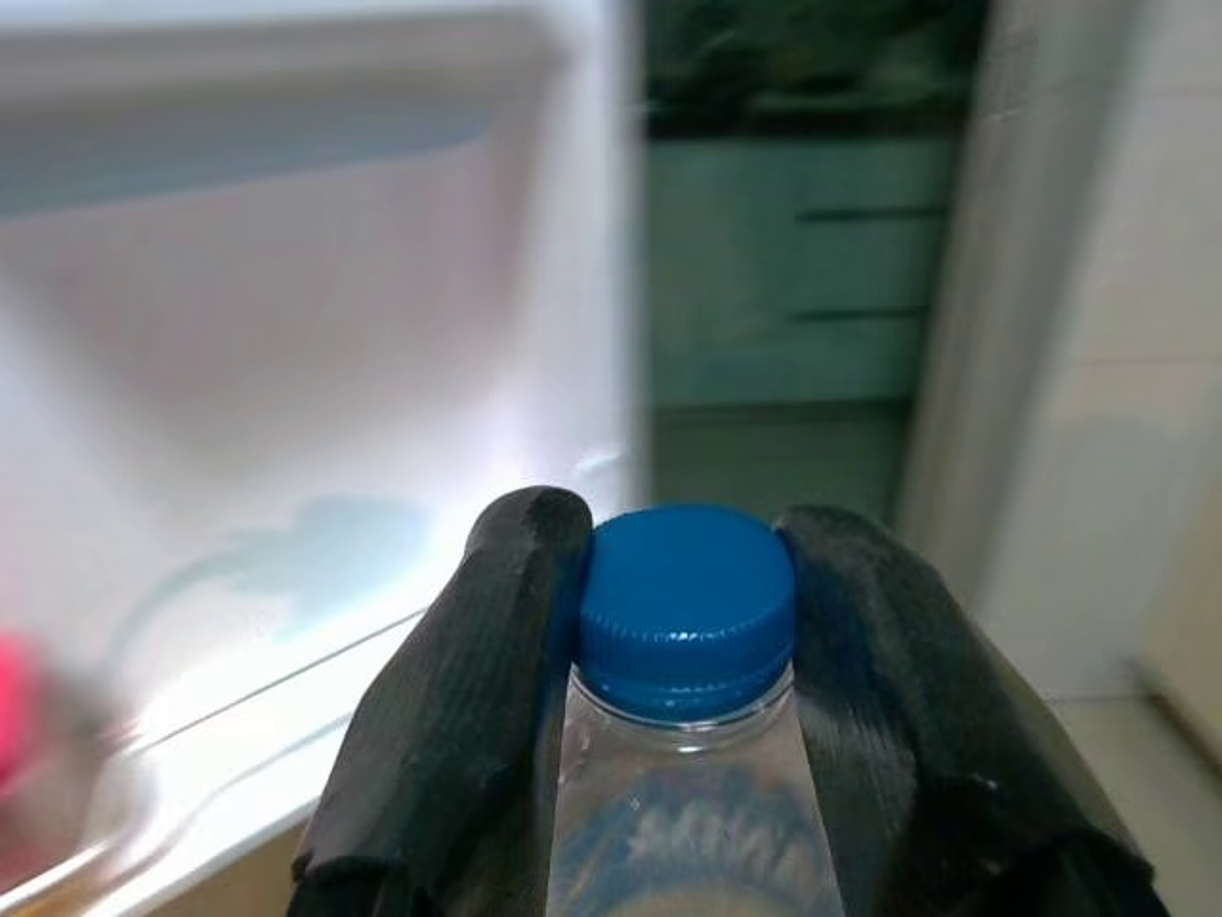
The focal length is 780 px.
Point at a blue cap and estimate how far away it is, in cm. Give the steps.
Position in the image: (684, 593)
Opposite edges: (581, 615), (793, 615)
Size in the image = 793 - 581 = 212 px
Real size ~ 2.3 cm
Depth = focal length * real size / size in the image = 780 * 2.3 / 212 = 8.5 cm
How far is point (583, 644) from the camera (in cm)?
8.6
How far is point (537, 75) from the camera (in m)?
0.281
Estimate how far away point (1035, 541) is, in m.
0.939
